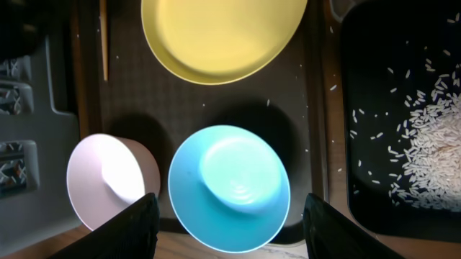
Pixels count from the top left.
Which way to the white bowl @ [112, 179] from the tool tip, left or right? Looks like left.
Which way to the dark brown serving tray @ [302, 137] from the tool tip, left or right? Looks like right.
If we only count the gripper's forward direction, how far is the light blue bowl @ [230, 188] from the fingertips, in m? About 0.14 meters.
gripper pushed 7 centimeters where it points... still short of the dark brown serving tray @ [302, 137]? yes
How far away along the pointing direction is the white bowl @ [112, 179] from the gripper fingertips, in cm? Estimated 19 centimeters.
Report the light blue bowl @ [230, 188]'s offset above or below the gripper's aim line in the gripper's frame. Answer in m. The gripper's vertical error to the light blue bowl @ [230, 188], expressed in its own frame, is 0.10 meters down.
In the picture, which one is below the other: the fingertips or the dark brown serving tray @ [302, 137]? The fingertips appear below the dark brown serving tray @ [302, 137] in the picture.
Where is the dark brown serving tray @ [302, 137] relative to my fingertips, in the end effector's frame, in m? Shift 0.07 meters right, 0.03 meters down and 0.14 meters forward.
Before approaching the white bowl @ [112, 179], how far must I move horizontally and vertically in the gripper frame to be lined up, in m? In the end effector's frame, pointing the fingers straight at the white bowl @ [112, 179] calls for a shift of 0.16 meters left and 0.12 meters down.
